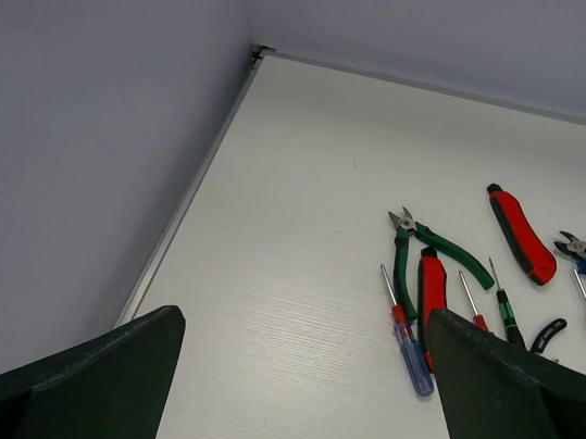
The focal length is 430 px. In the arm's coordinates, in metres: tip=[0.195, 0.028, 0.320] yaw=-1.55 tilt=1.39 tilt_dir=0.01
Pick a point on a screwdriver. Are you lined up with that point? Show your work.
Screwdriver: at (410, 348)
Where the gripper would land if lowered vertically: (299, 436)
Gap right in the picture ≈ 0.116 m
Gap up in the picture ≈ 0.088 m
Picture right, in the arm's axes = (cos(yaw), sin(yaw)) = (cos(-1.55), sin(-1.55)) = (0.021, -1.000)
Picture up, in the arm's axes = (-sin(yaw), cos(yaw)) = (1.000, 0.021)
Move = gap right * picture right + gap up * picture up = 0.116 * (0.021, -1.000) + 0.088 * (1.000, 0.021) = (0.090, -0.114) m
New position = tip + move = (0.195, 0.028) + (0.090, -0.114) = (0.285, -0.086) m
Distance to move = sqrt(0.090^2 + (-0.114)^2) = 0.145 m
Lined up (within 0.02 m)? 0.145 >= 0.02, so no
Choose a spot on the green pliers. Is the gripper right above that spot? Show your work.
Green pliers: at (406, 225)
Where the gripper would land if lowered vertically: (299, 436)
Gap right in the picture ≈ 0.127 m
Gap up in the picture ≈ 0.250 m
Picture right, in the arm's axes = (cos(yaw), sin(yaw)) = (cos(-1.55), sin(-1.55)) = (0.021, -1.000)
Picture up, in the arm's axes = (-sin(yaw), cos(yaw)) = (1.000, 0.021)
Move = gap right * picture right + gap up * picture up = 0.127 * (0.021, -1.000) + 0.250 * (1.000, 0.021) = (0.253, -0.122) m
New position = tip + move = (0.195, 0.028) + (0.253, -0.122) = (0.448, -0.094) m
Distance to move = sqrt(0.253^2 + (-0.122)^2) = 0.281 m
Lined up (within 0.02 m)? 0.281 >= 0.02, so no
